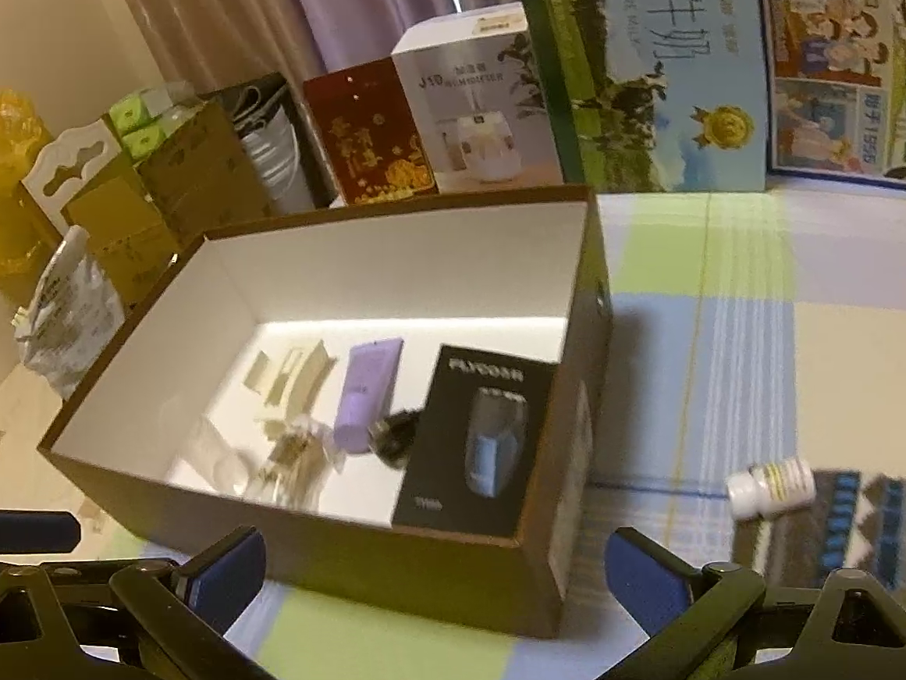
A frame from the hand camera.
1. To drag the box at (465, 67) across to the purple tube, does it go up or down in the image? Answer in JSON.
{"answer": "down"}
2. At a 6.3 cm opening, is the purple tube too wide for the gripper fingers? Answer in JSON.
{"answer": false}
